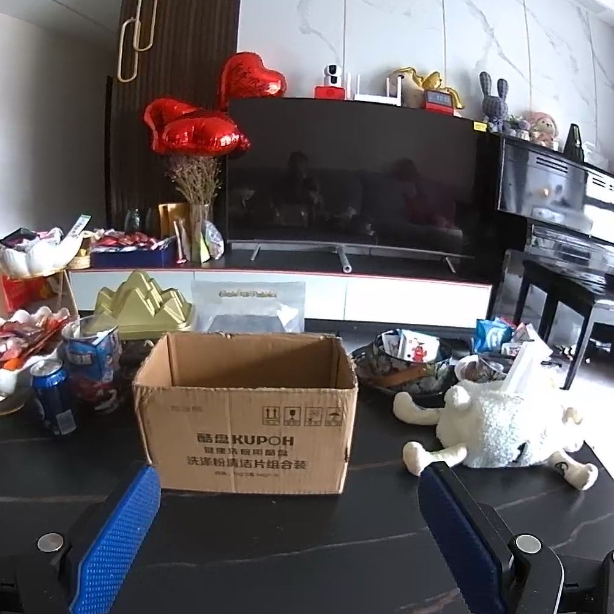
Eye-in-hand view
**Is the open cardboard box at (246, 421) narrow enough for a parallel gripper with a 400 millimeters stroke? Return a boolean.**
true

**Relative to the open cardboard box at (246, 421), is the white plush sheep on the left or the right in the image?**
right

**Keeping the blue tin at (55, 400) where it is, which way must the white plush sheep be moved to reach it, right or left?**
left

